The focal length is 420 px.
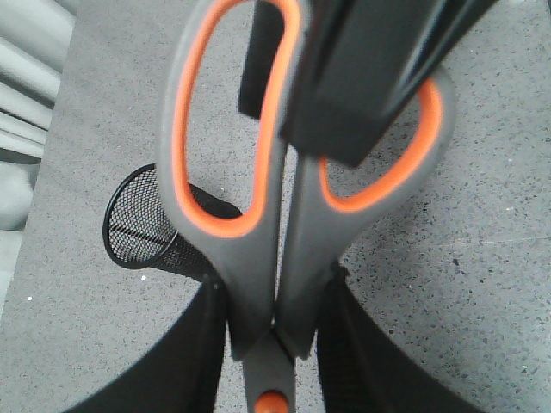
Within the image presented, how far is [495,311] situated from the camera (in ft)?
0.943

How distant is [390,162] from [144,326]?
0.920 ft

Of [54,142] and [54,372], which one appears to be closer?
[54,372]

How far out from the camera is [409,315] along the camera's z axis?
0.311m

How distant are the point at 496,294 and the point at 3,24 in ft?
2.233

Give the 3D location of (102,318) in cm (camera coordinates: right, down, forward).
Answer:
(-18.1, 13.5, 44.5)

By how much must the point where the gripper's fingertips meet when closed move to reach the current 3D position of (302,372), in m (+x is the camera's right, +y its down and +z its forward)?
(0.021, 0.110, 0.216)

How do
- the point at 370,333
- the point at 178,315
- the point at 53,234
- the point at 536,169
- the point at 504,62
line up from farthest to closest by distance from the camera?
the point at 53,234 > the point at 178,315 > the point at 504,62 > the point at 536,169 > the point at 370,333

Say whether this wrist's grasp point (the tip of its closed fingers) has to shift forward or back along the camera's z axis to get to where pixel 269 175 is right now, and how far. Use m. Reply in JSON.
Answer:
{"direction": "back", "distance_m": 0.021}

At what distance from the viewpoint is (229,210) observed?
0.399 m

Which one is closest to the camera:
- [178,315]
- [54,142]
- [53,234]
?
[178,315]

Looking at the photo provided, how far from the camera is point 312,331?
0.379ft

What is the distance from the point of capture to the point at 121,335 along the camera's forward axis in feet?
1.395

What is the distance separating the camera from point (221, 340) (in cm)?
9.5

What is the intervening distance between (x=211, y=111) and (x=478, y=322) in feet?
1.097

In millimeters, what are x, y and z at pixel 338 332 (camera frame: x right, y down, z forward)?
(13, 30, 89)

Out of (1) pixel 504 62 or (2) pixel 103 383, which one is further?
(2) pixel 103 383

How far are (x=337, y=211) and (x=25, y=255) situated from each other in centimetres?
55.4

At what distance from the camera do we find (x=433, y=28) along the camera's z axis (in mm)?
81

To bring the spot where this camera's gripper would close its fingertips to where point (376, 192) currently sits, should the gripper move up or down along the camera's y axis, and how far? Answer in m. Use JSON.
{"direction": "up", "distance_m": 0.032}

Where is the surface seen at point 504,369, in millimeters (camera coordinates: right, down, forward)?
(146, 116, 275)

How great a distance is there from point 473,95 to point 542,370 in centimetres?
20.4

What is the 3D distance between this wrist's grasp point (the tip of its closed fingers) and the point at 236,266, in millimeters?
23

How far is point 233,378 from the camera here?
0.358 metres

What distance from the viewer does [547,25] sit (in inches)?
13.20

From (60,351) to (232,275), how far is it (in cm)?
44.1

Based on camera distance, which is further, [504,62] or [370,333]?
[504,62]
